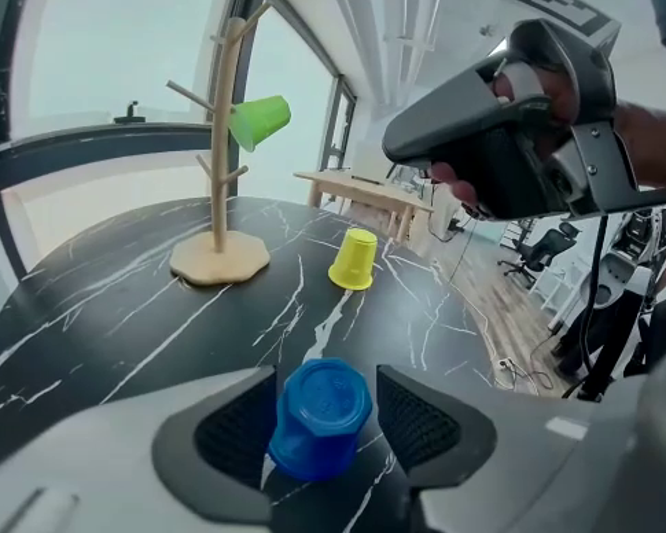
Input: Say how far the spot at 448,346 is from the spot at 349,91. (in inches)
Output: The spot at 448,346 and the spot at 349,91 sit about 132.4 inches from each other.
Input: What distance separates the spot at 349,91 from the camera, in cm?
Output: From the viewpoint of this photo, the spot at 349,91 is 239.8 centimetres away.
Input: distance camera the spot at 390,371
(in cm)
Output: From where the picture was taken, the spot at 390,371 is about 9.8 centimetres away.
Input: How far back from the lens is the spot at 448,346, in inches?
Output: The camera is separated from the spot at 448,346 by 9.7 inches.
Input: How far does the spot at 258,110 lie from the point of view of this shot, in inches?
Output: The range from the camera to the spot at 258,110 is 9.0 inches.
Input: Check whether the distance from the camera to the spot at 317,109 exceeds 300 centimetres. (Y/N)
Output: N
